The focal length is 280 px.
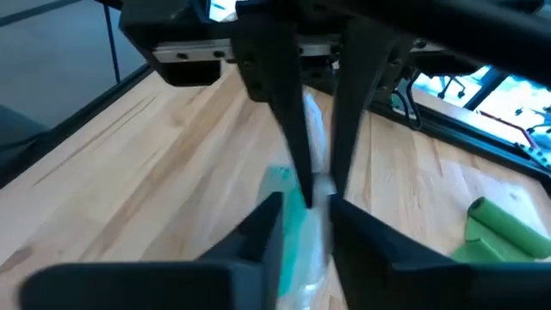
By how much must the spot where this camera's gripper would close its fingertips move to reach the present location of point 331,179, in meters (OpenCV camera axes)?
(0.011, -0.008, 0.008)

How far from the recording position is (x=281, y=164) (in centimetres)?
36.8

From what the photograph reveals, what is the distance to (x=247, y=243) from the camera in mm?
66

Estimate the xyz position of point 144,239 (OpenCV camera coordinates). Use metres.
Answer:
(-0.125, 0.077, 0.254)

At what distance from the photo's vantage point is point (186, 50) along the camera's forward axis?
13.9cm

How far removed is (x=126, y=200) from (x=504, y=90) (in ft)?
12.507

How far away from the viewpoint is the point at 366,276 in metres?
0.069

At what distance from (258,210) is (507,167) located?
641mm

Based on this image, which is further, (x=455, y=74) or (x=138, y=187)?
(x=138, y=187)

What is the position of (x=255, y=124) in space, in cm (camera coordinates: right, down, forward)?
(-3.7, -4.6, 40.9)

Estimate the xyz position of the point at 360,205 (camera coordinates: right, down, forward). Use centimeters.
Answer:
(10.3, 6.4, 36.1)

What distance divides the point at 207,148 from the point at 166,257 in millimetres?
143

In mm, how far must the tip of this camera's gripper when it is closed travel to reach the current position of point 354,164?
320

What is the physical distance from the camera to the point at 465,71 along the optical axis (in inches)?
6.23

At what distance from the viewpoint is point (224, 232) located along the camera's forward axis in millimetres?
282

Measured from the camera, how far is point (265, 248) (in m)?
0.064

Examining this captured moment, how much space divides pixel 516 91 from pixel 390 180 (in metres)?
3.546

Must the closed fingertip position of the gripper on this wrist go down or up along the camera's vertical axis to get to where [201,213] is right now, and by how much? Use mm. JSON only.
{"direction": "down", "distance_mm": 42}

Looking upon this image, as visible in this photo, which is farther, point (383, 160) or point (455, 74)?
point (383, 160)

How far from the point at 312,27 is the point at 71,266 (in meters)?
0.129

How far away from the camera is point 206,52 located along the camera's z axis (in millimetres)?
141

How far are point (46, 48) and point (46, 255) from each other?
1.709 metres

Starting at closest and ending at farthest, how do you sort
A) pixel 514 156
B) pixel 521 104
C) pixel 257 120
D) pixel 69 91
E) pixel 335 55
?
pixel 335 55
pixel 257 120
pixel 514 156
pixel 69 91
pixel 521 104

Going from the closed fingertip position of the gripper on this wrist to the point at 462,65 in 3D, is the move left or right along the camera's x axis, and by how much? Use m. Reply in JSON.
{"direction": "right", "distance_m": 0.094}

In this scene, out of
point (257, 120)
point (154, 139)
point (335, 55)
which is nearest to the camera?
point (335, 55)

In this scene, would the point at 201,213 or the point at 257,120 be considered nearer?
the point at 201,213

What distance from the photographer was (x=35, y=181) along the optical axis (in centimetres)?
26.0
